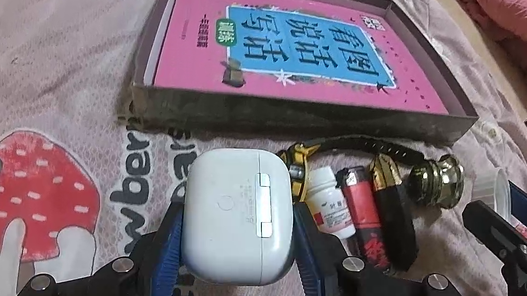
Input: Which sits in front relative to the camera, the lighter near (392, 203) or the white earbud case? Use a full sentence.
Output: Of the lighter near (392, 203) and the white earbud case, the one in front from the camera's view is the white earbud case.
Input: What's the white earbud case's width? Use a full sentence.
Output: For the white earbud case, the width is 0.040 m.
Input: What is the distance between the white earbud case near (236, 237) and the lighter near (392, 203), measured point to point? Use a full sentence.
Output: The segment joining the white earbud case near (236, 237) and the lighter near (392, 203) has a length of 0.128 m.
